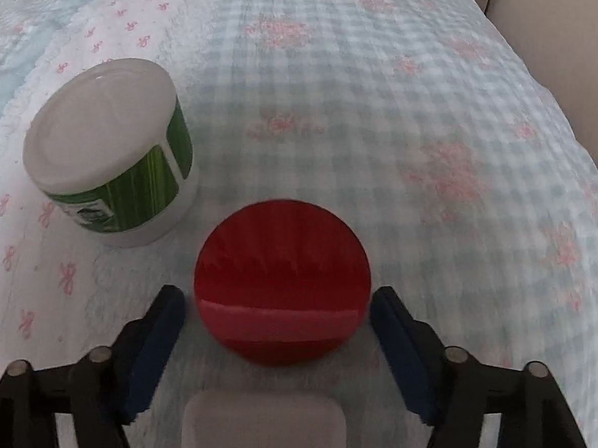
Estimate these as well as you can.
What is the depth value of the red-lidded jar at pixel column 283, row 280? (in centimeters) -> The red-lidded jar at pixel column 283, row 280 sits about 8.9 centimeters away.
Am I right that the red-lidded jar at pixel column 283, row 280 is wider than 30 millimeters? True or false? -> True
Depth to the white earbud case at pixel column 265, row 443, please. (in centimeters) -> Around 8.2 centimeters.
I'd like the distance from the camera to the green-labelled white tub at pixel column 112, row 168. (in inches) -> Maybe 3.6 inches.
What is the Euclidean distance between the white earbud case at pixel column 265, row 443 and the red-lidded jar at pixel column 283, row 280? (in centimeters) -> 5.8 centimeters
